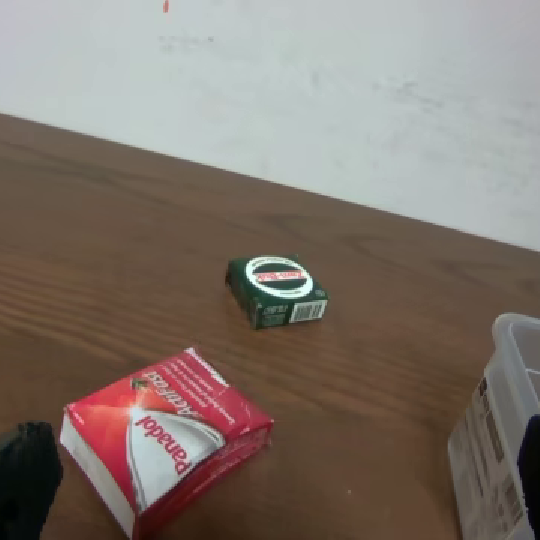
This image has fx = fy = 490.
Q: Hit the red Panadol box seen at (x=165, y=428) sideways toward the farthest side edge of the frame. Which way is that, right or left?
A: right
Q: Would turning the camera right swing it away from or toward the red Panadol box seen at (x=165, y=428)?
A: away from
